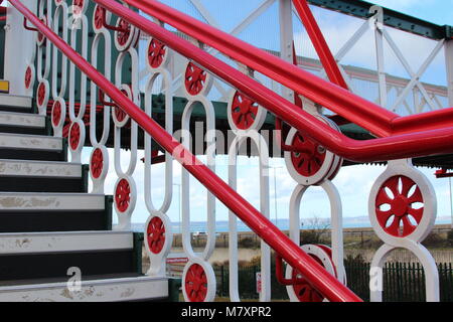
Width across the white circular wheel frame seen at (x=427, y=202), please. Report lengths in centimetres. A rough figure will do. Digits only.
20
How wide should I open the fingers to get around the red spoked wheel ornament seen at (x=310, y=158), in centimetres? A rough figure will do. Digits only.
18
